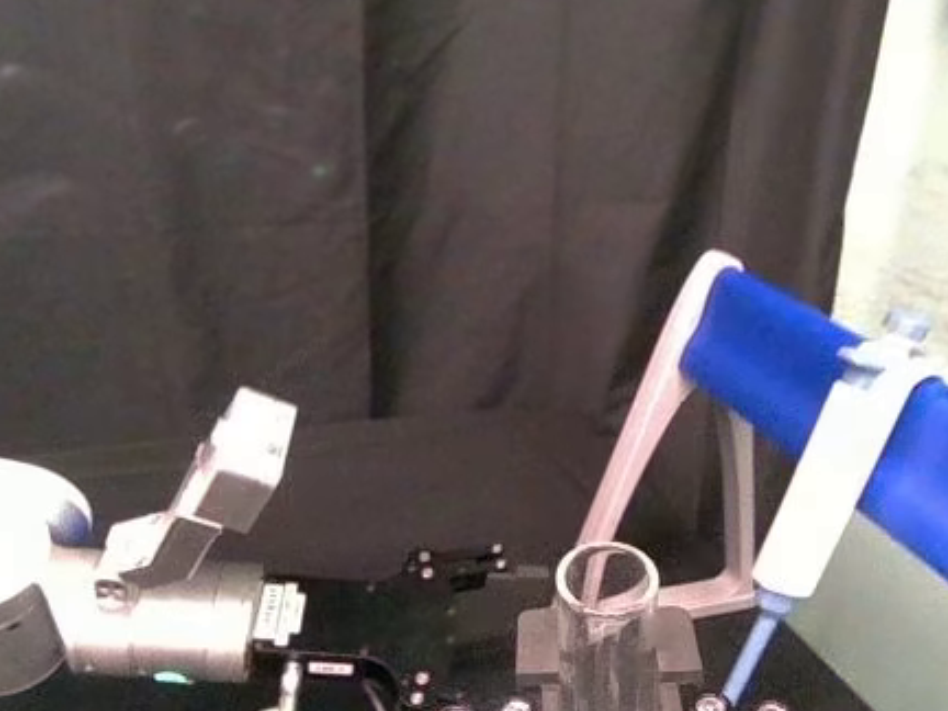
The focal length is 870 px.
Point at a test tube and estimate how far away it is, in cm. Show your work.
Location: (591, 663)
Endpoints: (560, 676), (655, 676)
Size in pixels = 655 − 560 = 95 px
Physical size ≈ 1.6 cm
Depth = focal length × physical size / size in pixels = 870 × 1.6 / 95 = 14.7 cm
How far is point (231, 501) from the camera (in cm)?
32.6
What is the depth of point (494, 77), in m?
0.774
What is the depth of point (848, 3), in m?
0.786
